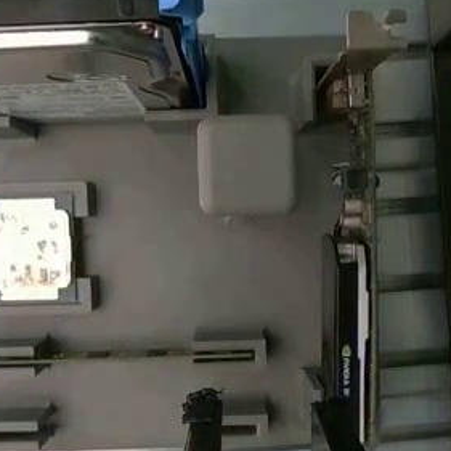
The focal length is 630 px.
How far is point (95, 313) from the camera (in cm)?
32.3
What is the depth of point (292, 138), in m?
0.183
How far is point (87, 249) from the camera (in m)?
0.322
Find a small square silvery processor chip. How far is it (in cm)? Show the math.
Location: (26, 235)
Edge pixels: (26, 199), (26, 300)
Span in pixels = 300 - 199 = 101 px
Physical span ~ 4.9 cm
Depth = focal length * physical span / span in pixels = 630 * 4.9 / 101 = 30.6 cm
